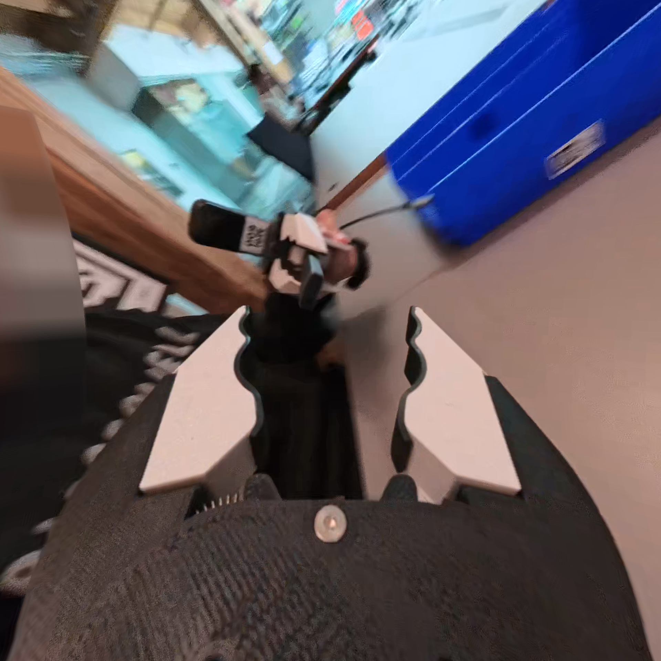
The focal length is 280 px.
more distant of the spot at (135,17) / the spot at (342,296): spot at (135,17)
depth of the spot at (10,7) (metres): 3.00
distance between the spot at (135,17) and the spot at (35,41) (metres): 1.44
